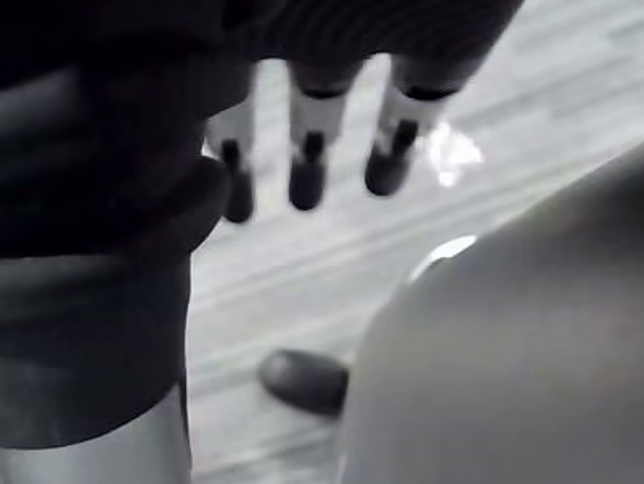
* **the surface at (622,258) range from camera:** 106 millimeters.
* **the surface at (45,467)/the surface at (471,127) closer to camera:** The surface at (45,467).
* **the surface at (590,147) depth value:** 525 millimeters.
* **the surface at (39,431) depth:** 74 millimeters.
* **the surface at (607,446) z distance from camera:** 96 millimeters.
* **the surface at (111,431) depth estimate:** 81 millimeters.
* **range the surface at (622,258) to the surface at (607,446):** 37 millimeters.
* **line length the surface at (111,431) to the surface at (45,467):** 12 millimeters.
